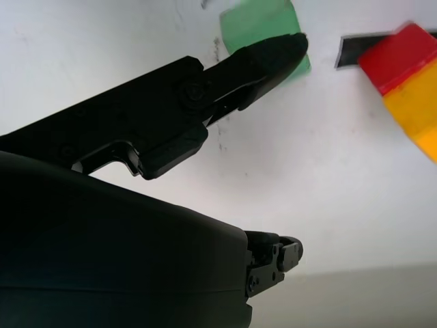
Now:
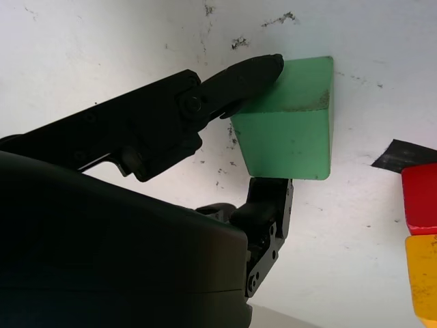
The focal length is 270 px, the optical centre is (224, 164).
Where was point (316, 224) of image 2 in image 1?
[312, 149]
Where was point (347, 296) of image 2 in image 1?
[362, 217]
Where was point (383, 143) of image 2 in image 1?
[336, 43]
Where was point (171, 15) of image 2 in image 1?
out of view
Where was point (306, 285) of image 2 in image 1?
[325, 225]
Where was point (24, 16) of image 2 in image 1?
[12, 42]
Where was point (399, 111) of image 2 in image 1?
[337, 9]
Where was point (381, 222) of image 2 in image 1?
[361, 121]
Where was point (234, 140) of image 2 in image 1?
hidden
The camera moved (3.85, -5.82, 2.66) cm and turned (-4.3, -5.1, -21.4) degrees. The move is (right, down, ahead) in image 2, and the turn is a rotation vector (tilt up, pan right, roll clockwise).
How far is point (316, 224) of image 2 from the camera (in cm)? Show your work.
Match in image 1: (312, 149)
Lens distortion: small
Corrected for the turn = (312, 149) rotated by (4.3, 5.1, 21.4) degrees = (342, 167)
Parallax in y = 167 − 224 = -57 px
Pixels from centre = 167 − 164 = 3 px
Depth = (focal length × move down − pixels from centre × move ahead) / parallax = (270 × (-5.82) − 3 × 2.66) / (-57) = (-1571.4 − 7.98) / (-57) = -1579.38 / (-57) = 27.7 cm
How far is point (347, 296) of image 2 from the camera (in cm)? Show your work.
Match in image 1: (362, 217)
Lens distortion: small
Corrected for the turn = (362, 217) rotated by (4.3, 5.1, 21.4) degrees = (364, 251)
Parallax in y = 251 − 296 = -45 px
Pixels from centre = 251 − 164 = 87 px
Depth = (focal length × move down − pixels from centre × move ahead) / parallax = (270 × (-5.82) − 87 × 2.66) / (-45) = (-1571.4 − 231.42) / (-45) = -1802.82 / (-45) = 40.1 cm
